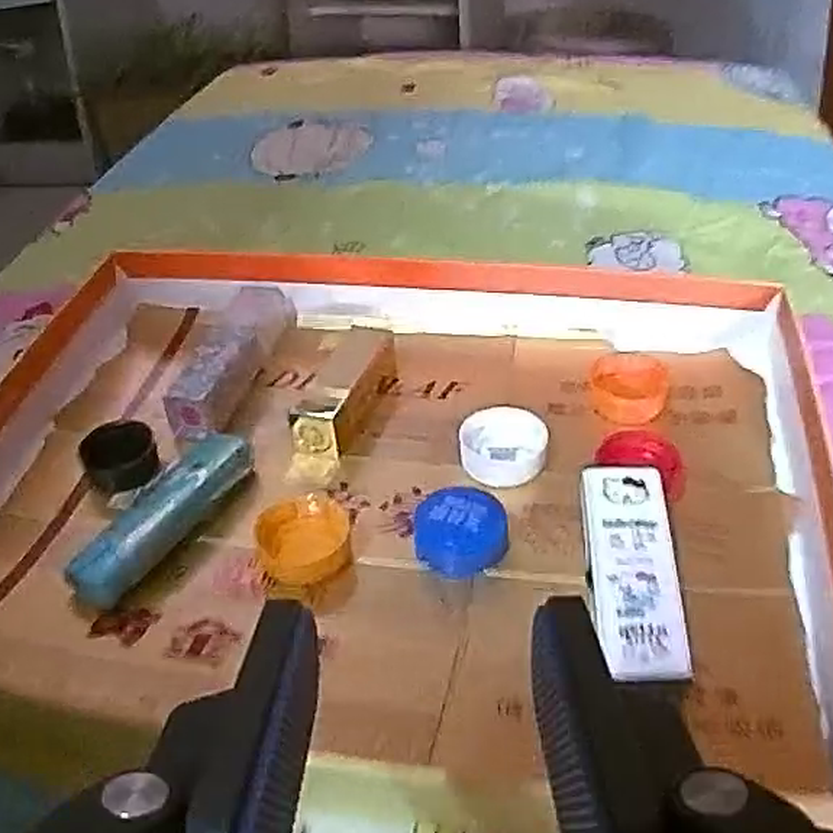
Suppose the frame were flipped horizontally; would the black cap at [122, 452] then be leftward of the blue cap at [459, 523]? no
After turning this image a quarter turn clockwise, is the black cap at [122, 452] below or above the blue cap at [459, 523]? above
